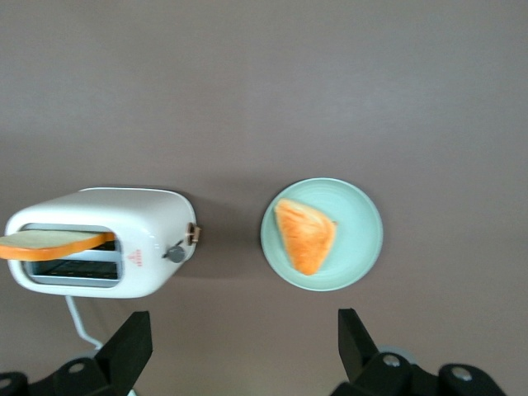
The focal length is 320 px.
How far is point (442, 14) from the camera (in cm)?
47.6
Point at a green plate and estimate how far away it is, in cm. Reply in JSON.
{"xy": [340, 200], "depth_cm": 52.9}
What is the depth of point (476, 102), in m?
0.493
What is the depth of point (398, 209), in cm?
53.2
